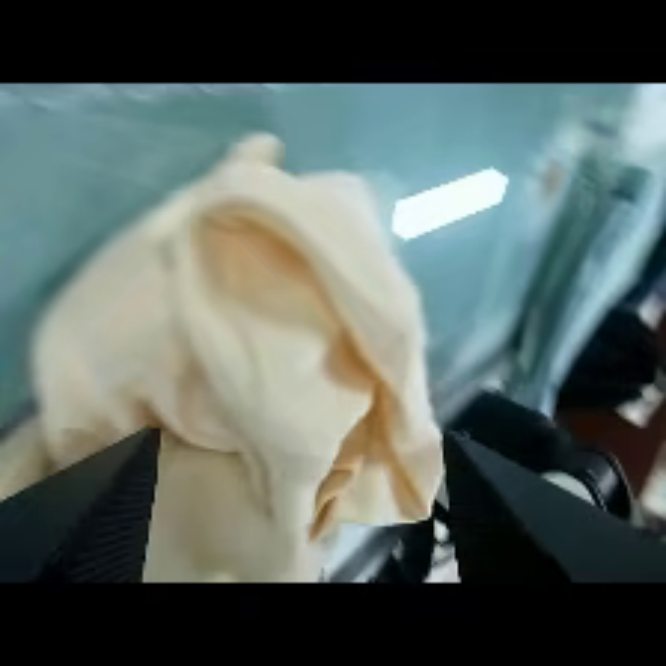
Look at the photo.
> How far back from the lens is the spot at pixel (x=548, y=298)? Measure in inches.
31.0 in
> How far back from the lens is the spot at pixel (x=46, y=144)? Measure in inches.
9.2 in
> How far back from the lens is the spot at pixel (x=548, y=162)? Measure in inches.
25.7 in
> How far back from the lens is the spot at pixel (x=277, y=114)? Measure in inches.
12.7 in
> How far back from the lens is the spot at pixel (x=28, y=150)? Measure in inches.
9.0 in
